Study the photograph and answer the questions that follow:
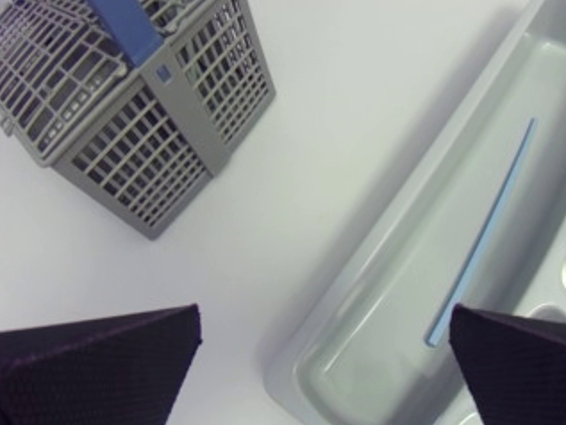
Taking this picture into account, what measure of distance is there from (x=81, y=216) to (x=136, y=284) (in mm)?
84

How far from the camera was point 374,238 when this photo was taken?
7.84 inches

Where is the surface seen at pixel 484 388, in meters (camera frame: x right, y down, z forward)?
(0.044, 0.040, 0.077)

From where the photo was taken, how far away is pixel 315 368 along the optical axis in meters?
0.209

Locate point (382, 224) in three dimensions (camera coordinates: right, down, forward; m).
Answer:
(0.050, 0.006, 0.200)

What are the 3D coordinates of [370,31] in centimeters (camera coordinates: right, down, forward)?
(7.1, -15.3, 31.2)

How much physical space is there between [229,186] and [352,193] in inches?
3.33

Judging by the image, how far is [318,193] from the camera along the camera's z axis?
26.3 cm

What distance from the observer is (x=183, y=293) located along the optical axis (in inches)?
10.06

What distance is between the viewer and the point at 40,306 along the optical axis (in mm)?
277

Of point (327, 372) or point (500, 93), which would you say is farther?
point (500, 93)

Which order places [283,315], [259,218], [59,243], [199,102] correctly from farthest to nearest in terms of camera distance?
1. [59,243]
2. [259,218]
3. [283,315]
4. [199,102]

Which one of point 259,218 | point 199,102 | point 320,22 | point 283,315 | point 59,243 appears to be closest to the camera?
point 199,102

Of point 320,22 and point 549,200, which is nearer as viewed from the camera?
point 549,200

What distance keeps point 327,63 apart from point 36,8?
0.237 m

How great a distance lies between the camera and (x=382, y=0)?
326mm

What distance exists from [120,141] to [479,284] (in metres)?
0.213

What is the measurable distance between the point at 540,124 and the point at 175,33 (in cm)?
24.7

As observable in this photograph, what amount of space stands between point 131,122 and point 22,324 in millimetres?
212

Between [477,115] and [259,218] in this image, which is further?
[259,218]

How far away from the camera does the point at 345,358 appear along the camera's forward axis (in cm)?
21.6

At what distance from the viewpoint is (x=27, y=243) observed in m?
0.304

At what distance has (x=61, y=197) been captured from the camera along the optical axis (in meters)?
0.313
